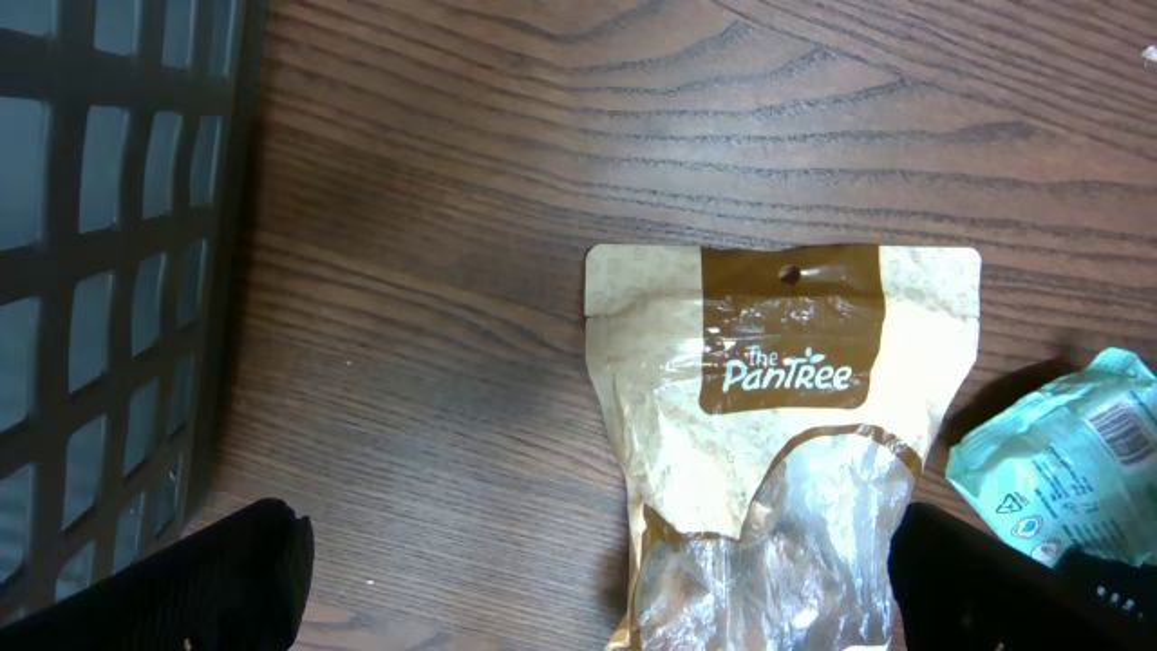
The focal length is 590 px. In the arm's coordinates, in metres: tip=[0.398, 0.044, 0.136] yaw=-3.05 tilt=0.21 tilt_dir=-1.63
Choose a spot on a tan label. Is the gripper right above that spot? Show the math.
Tan label: pixel (792, 301)
Going straight down, the gripper lands at: (568, 323)
Error right in the image ≈ 0.082 m
Error up in the image ≈ 0.014 m
Image right, in the arm's axes = (cos(yaw), sin(yaw)) = (cos(-3.05), sin(-3.05)) = (-0.996, -0.091)
Image up, in the arm's axes = (-sin(yaw), cos(yaw)) = (0.091, -0.996)
Move = error right * image right + error up * image up = 0.082 * (-0.996, -0.091) + 0.014 * (0.091, -0.996) = (-0.080, -0.021) m
Goal = tip + move = (0.398, 0.044) + (-0.080, -0.021) = (0.318, 0.023) m
Distance to move = sqrt((-0.080)^2 + (-0.021)^2) = 0.083 m
Lined up (within 0.02 m)? 0.083 >= 0.02, so no
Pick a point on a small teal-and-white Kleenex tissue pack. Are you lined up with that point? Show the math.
Small teal-and-white Kleenex tissue pack: pixel (1054, 467)
Going straight down, the gripper lands at: (568, 323)
Error right in the image ≈ 0.191 m
Error up in the image ≈ -0.052 m
Image right, in the arm's axes = (cos(yaw), sin(yaw)) = (cos(-3.05), sin(-3.05)) = (-0.996, -0.091)
Image up, in the arm's axes = (-sin(yaw), cos(yaw)) = (0.091, -0.996)
Move = error right * image right + error up * image up = 0.191 * (-0.996, -0.091) + (-0.052) * (0.091, -0.996) = (-0.195, 0.034) m
Goal = tip + move = (0.398, 0.044) + (-0.195, 0.034) = (0.203, 0.078) m
Distance to move = sqrt((-0.195)^2 + 0.034^2) = 0.198 m
Lined up (within 0.02 m)? 0.198 >= 0.02, so no
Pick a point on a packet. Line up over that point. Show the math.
Packet: pixel (781, 360)
Going straight down, the gripper lands at: (568, 323)
Error right in the image ≈ 0.079 m
Error up in the image ≈ -0.009 m
Image right, in the arm's axes = (cos(yaw), sin(yaw)) = (cos(-3.05), sin(-3.05)) = (-0.996, -0.091)
Image up, in the arm's axes = (-sin(yaw), cos(yaw)) = (0.091, -0.996)
Move = error right * image right + error up * image up = 0.079 * (-0.996, -0.091) + (-0.009) * (0.091, -0.996) = (-0.080, 0.002) m
Goal = tip + move = (0.398, 0.044) + (-0.080, 0.002) = (0.318, 0.046) m
Distance to move = sqrt((-0.080)^2 + 0.002^2) = 0.080 m
Already lined up (within 0.02 m)? 0.080 >= 0.02, so no
